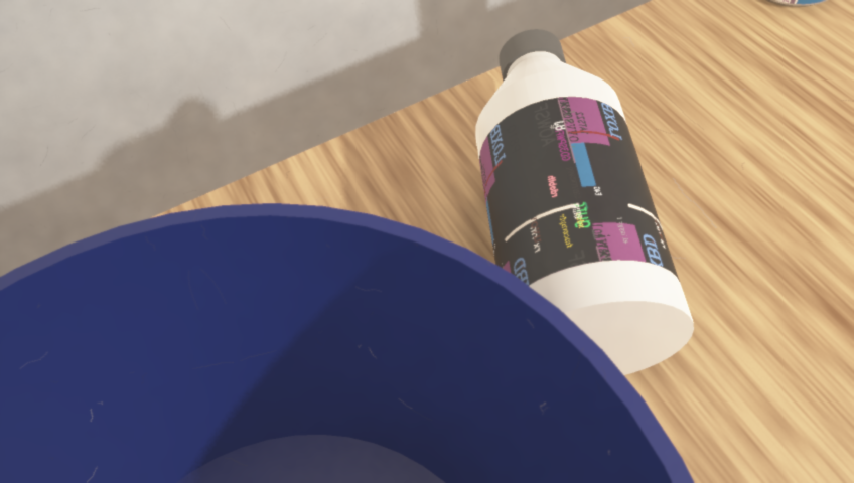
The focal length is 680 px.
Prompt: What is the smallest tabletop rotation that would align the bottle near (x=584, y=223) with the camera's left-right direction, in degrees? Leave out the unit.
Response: 86

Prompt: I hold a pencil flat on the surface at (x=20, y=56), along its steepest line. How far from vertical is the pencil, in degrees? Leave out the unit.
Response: 0

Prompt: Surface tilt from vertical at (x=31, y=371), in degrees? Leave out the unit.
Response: 14

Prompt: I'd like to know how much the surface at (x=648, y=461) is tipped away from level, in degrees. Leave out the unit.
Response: 83

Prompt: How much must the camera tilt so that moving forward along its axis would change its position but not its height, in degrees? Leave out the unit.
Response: 55

